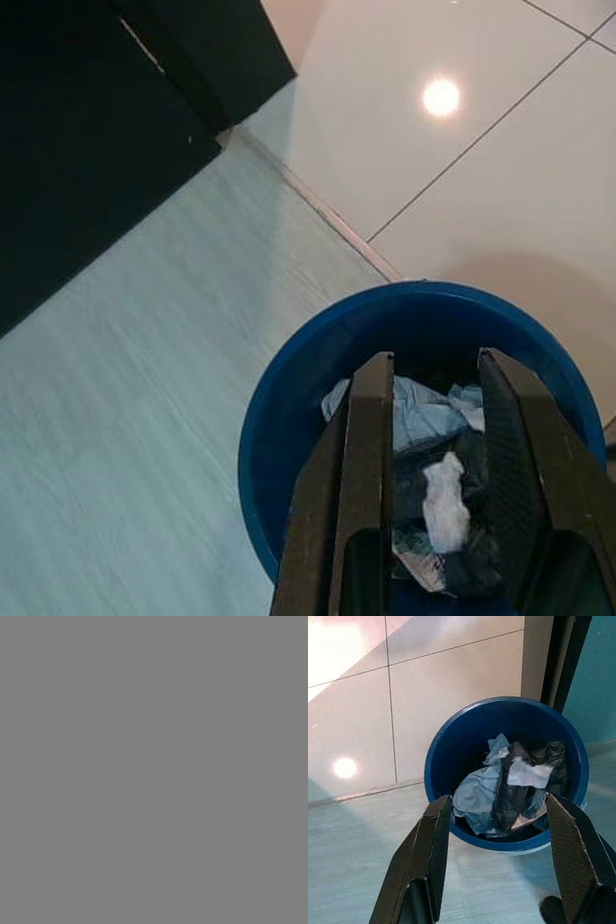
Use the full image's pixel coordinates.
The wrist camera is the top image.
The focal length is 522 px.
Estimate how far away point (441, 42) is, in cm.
87.9
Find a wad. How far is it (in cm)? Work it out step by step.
Location: (443, 499)
Endpoints: (438, 463), (452, 552)
Span in the image = √((452 - 438)² + (552 - 463)²) = 90 px
Real span ≈ 7.3 cm
Depth = focal length · real span / span in the image = 522 · 7.3 / 90 = 42.3 cm
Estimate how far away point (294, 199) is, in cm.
85.7
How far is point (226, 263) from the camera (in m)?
0.849
